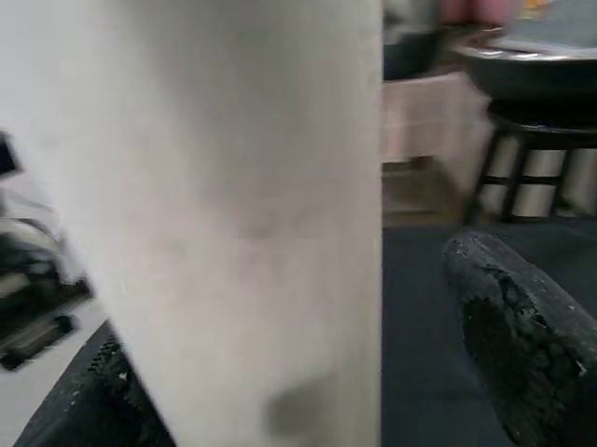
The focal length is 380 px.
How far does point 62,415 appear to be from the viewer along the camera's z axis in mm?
56

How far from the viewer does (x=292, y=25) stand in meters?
0.035

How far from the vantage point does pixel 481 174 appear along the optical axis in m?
0.911

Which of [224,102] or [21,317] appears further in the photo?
[21,317]

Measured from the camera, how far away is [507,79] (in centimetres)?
78.7

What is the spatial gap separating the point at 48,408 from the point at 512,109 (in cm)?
93.9

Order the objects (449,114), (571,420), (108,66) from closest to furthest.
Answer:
(108,66) → (571,420) → (449,114)

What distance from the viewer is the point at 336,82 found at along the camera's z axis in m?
0.039

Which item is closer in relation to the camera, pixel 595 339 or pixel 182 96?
pixel 182 96

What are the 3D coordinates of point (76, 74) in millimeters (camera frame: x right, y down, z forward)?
(-22, -14, 37)

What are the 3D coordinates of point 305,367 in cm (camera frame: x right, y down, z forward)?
(0.1, 2.1, 5.2)

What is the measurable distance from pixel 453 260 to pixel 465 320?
0.045ft

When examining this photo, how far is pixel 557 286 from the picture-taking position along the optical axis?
0.070 metres

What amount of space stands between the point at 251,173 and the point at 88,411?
0.049m

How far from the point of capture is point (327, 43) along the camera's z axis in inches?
1.47

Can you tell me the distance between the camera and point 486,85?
82.2 cm

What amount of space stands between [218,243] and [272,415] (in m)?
0.030

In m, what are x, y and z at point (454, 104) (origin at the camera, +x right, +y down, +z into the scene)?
(0.395, -0.293, 0.951)

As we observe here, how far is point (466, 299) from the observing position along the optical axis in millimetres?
80

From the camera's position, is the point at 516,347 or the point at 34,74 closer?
the point at 34,74

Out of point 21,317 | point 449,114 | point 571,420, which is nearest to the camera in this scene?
point 571,420
